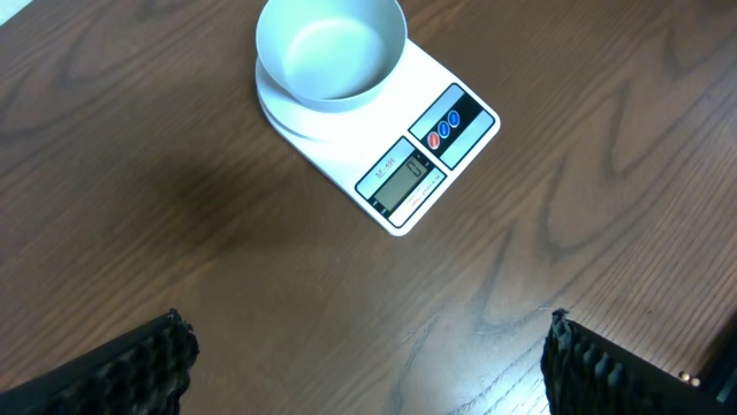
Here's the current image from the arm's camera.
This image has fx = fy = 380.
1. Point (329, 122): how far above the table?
~36 mm
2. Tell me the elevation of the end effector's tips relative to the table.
~242 mm
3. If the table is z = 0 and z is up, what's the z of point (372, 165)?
~22 mm
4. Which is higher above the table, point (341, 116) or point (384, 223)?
point (341, 116)
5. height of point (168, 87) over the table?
~0 mm
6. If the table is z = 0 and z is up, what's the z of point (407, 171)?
~18 mm
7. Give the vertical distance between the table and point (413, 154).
~19 mm
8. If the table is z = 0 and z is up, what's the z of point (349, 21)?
~45 mm
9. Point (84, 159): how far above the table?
~0 mm
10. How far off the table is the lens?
~342 mm
